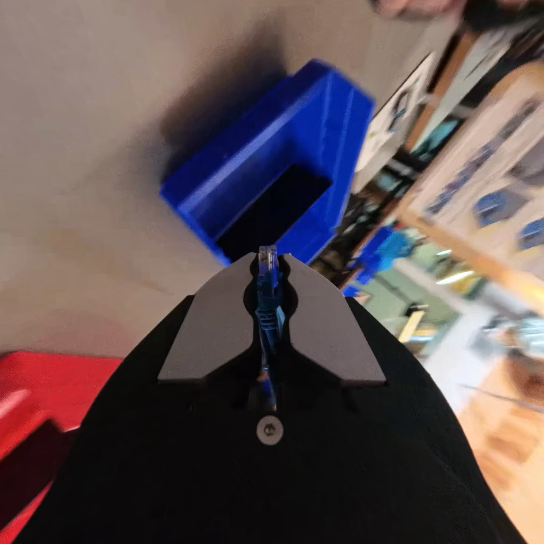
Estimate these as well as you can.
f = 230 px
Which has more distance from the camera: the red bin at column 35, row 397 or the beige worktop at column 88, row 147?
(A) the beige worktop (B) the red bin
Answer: (B)
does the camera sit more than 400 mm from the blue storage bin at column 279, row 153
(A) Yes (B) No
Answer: (B)
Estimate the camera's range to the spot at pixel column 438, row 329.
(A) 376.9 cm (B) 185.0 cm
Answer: (A)
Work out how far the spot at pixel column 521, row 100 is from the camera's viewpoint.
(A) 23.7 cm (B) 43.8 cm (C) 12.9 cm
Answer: (B)
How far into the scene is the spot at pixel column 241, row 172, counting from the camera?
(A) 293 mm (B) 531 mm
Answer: (A)
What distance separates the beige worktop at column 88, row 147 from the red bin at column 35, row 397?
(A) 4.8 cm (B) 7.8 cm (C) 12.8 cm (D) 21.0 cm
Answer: (D)
